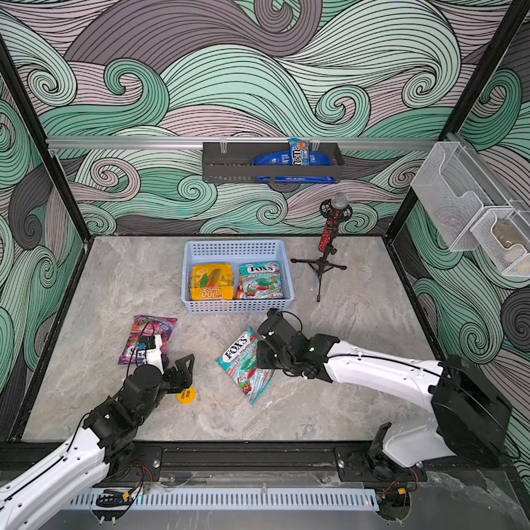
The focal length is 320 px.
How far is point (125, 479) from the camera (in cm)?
72.3
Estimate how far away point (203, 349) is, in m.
0.938
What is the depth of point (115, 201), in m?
1.162
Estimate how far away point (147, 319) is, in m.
0.974
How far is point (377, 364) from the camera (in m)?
0.524
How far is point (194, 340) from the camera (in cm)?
96.1
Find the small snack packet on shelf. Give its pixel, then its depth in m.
(300, 148), 0.925 m
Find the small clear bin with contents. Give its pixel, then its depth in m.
(516, 249), 0.647 m
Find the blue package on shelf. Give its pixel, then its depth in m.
(316, 158), 0.945 m
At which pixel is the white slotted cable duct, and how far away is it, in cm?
(359, 499), 70.5 cm
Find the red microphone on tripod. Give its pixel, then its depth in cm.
(338, 209), 96.0 cm
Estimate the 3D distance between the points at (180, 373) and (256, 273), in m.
0.451
